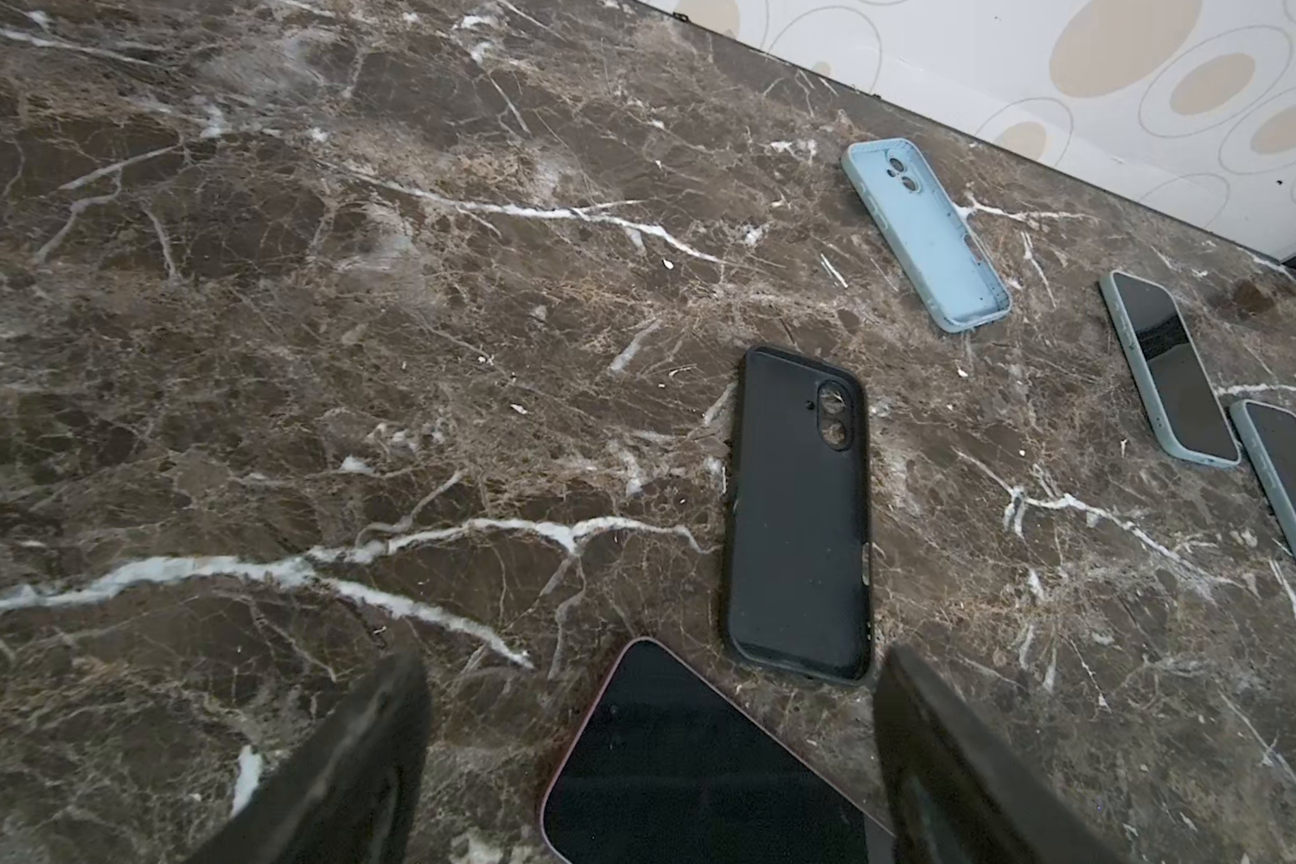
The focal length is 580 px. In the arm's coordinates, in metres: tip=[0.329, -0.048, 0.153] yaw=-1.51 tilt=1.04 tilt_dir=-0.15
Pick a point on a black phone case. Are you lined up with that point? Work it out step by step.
Black phone case: at (797, 543)
Where the gripper would land, going straight down: (506, 712)
Error right in the picture ≈ 0.130 m
Error up in the picture ≈ 0.065 m
Picture right, in the arm's axes = (cos(yaw), sin(yaw)) = (cos(-1.51), sin(-1.51)) = (0.061, -0.998)
Picture up, in the arm's axes = (-sin(yaw), cos(yaw)) = (0.998, 0.061)
Move = error right · picture right + error up · picture up = 0.130 · (0.061, -0.998) + 0.065 · (0.998, 0.061) = (0.073, -0.126) m
Goal = tip + move = (0.329, -0.048) + (0.073, -0.126) = (0.402, -0.174) m
Length of the move = √(0.073² + (-0.126)²) = 0.146 m
Lined up (within 0.02 m)? 0.146 ≥ 0.02, so no
